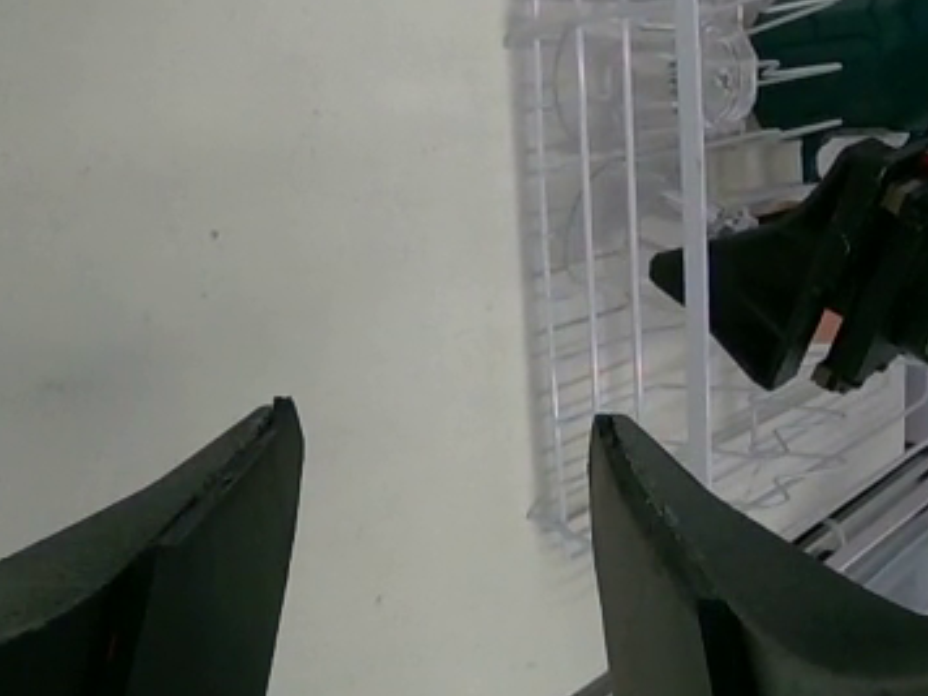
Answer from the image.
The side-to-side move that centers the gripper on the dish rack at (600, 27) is 0.060 metres right.
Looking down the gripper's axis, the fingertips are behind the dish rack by 0.356 metres.
